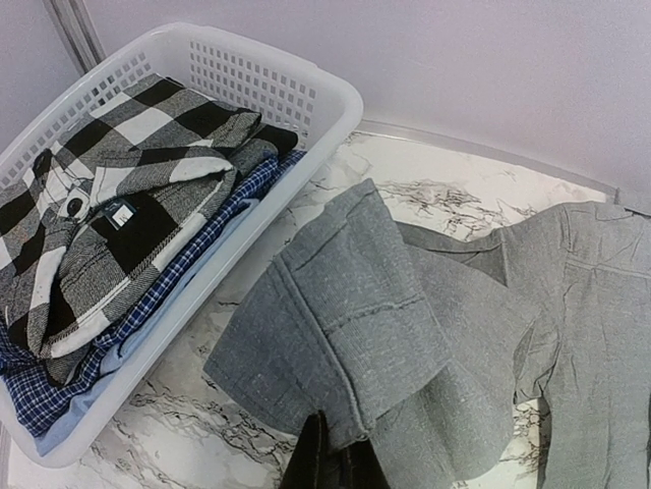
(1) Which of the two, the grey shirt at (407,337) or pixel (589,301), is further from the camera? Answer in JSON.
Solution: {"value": "pixel (589,301)"}
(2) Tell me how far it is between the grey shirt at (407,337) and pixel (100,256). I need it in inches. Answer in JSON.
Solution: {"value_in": 6.4}
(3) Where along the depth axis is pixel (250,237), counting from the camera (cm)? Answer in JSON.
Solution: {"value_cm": 19.0}
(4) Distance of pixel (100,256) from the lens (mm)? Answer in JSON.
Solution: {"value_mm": 159}
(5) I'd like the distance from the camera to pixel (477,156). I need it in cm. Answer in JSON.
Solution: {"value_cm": 37.0}
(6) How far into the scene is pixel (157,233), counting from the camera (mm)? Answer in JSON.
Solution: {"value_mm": 171}
